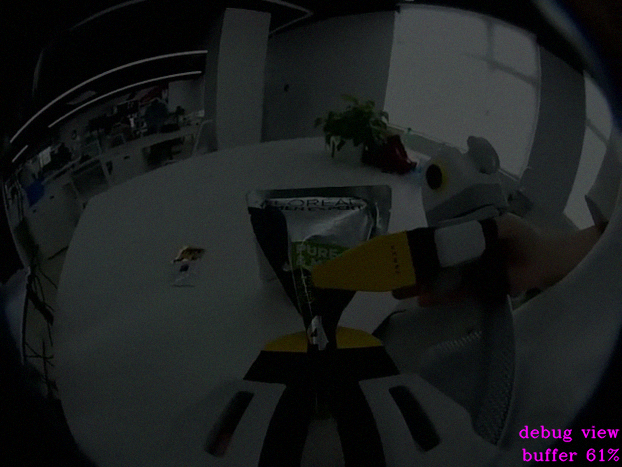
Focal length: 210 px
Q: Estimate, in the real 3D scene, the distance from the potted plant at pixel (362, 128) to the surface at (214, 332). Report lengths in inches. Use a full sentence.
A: From the potted plant at pixel (362, 128) to the surface at (214, 332) it is 37 inches.
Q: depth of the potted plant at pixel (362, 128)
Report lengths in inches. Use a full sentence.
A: From the lens, the potted plant at pixel (362, 128) is about 33 inches away.
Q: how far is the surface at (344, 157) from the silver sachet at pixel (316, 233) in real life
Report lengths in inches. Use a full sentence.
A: A straight line from the silver sachet at pixel (316, 233) to the surface at (344, 157) would be 39 inches long.
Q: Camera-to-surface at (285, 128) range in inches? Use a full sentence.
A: Looking through the camera, the surface at (285, 128) is about 127 inches away.
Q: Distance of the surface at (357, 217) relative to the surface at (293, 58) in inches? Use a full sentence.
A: In the real scene, the surface at (293, 58) and the surface at (357, 217) are separated by 145 inches, point to point.
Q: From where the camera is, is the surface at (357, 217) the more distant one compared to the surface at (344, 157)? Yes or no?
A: no
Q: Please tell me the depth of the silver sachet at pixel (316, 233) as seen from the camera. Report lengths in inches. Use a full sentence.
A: The silver sachet at pixel (316, 233) has a depth from the camera of 5 inches.
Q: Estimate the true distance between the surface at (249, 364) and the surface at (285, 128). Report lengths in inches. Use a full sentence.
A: Measured in 3D, the distance from the surface at (249, 364) to the surface at (285, 128) is 143 inches.
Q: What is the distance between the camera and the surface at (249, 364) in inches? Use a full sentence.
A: The photo places the surface at (249, 364) at a depth of 9 inches.
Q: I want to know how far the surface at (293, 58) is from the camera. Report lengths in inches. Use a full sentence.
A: The surface at (293, 58) is at a depth of 96 inches.
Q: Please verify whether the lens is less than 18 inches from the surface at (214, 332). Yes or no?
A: yes
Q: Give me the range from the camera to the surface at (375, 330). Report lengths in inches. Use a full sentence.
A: The z-distance from the camera to the surface at (375, 330) is 12 inches.
